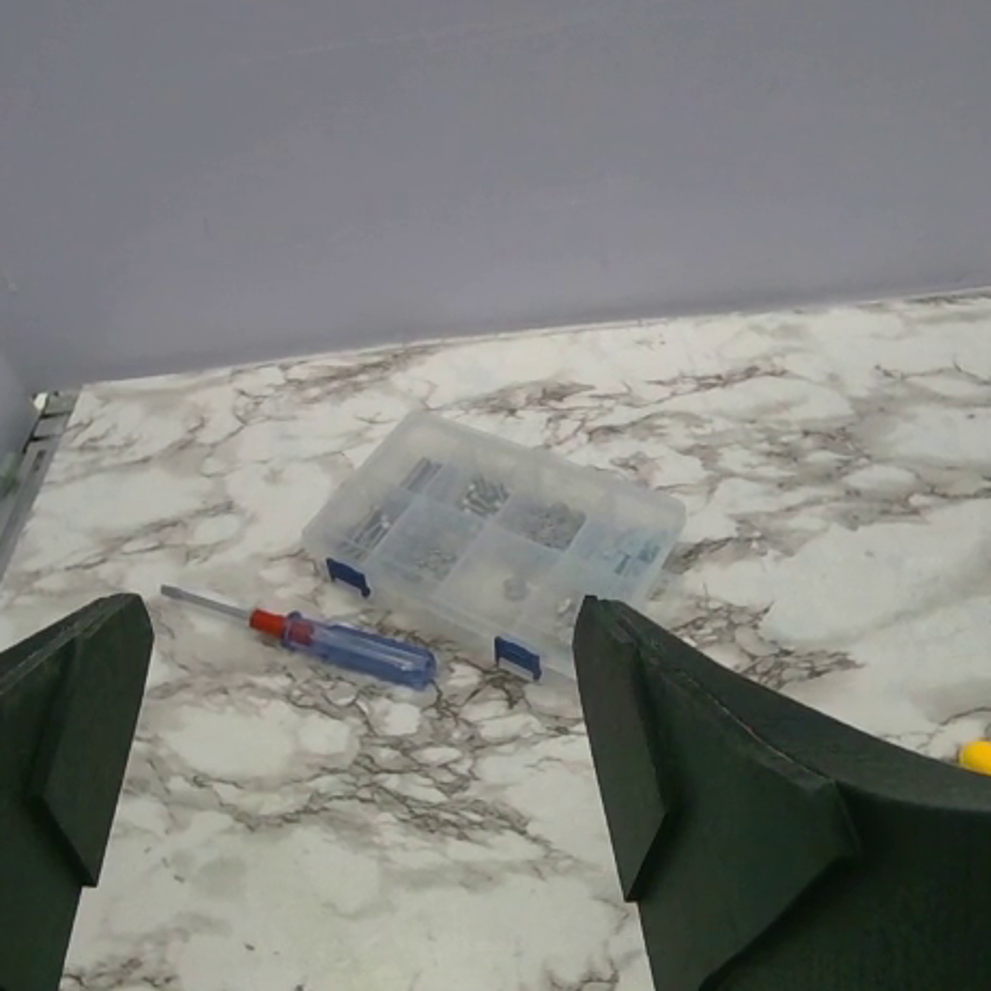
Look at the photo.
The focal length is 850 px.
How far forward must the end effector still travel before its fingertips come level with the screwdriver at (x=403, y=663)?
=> The screwdriver at (x=403, y=663): 166 millimeters.
